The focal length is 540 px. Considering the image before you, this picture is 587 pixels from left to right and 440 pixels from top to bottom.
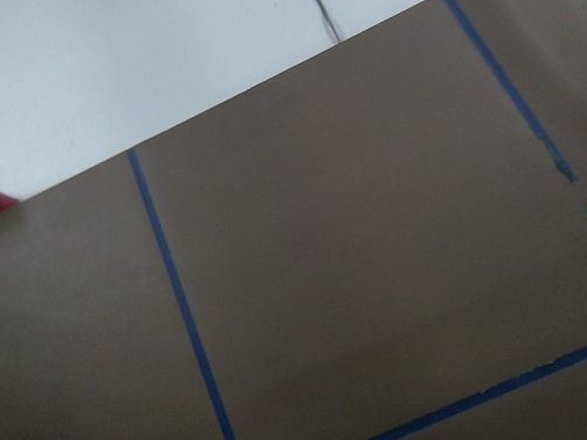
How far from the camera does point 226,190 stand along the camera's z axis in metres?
0.584

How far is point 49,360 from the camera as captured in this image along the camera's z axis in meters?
0.577

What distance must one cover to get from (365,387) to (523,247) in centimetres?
19.6

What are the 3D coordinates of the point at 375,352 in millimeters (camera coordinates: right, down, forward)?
(77, 124, 498)

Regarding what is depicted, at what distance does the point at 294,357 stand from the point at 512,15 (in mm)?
419

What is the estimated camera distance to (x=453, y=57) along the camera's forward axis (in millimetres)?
566

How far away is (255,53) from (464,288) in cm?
44.6

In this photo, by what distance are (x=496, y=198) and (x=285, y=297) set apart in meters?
0.226

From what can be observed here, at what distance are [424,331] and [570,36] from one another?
0.336m

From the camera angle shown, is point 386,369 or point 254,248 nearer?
point 386,369

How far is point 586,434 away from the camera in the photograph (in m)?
0.435

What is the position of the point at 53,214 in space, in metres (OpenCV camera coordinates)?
(-0.273, -0.006, 0.628)

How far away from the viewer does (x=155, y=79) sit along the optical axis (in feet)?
2.564

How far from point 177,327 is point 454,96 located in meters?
0.370

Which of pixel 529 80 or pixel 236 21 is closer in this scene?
pixel 529 80

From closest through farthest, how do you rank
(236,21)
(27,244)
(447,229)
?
(447,229)
(27,244)
(236,21)

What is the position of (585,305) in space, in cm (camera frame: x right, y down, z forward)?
(25.9, 7.6, 46.5)

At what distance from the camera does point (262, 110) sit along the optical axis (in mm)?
601

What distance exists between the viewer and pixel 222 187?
0.586 meters

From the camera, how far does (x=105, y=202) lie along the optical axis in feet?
2.019

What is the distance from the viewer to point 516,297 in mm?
481

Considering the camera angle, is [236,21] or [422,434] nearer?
[422,434]

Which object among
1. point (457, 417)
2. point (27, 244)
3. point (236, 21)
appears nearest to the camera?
point (457, 417)
